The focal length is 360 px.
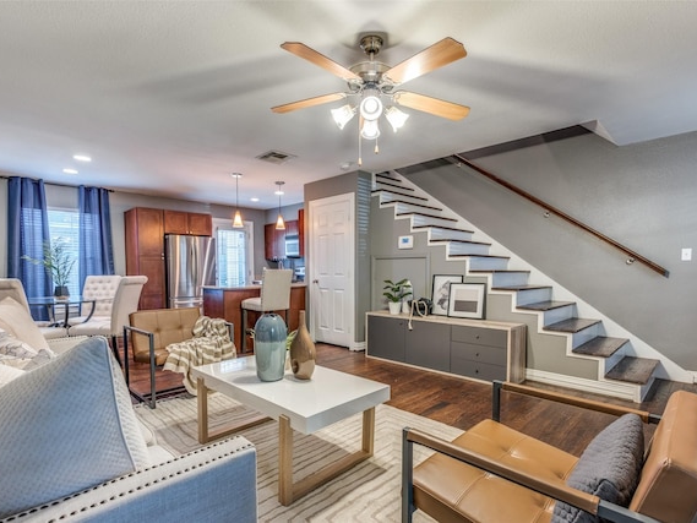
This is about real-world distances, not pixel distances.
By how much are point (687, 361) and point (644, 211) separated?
57.7 inches

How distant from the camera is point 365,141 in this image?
3.69 metres

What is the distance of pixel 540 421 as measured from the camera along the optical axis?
2.58 meters

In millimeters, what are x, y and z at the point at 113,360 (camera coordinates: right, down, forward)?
(-503, 213, 785)

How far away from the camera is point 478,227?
4688mm

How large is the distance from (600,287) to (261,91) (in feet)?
12.4

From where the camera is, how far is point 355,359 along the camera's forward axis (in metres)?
4.32

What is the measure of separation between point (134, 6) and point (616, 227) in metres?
4.32

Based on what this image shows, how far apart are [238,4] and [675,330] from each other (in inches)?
173

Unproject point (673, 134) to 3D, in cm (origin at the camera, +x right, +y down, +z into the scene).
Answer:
(302, -118, 332)

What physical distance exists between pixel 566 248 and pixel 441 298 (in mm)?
1466

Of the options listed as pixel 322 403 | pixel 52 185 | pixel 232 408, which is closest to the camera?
pixel 322 403

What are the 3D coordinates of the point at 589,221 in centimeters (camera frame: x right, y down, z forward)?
(258, -43, 382)

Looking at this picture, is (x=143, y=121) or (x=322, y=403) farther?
(x=143, y=121)

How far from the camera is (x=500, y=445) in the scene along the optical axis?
4.77 feet

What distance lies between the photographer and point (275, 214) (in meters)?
7.96

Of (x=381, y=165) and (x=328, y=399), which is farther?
(x=381, y=165)

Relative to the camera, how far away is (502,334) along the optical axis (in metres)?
3.33

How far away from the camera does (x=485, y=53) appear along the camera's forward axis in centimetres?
205

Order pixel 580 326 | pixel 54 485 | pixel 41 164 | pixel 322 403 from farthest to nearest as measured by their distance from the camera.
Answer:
1. pixel 41 164
2. pixel 580 326
3. pixel 322 403
4. pixel 54 485

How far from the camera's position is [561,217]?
396 centimetres

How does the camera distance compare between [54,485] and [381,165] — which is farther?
[381,165]

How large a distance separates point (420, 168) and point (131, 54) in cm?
392
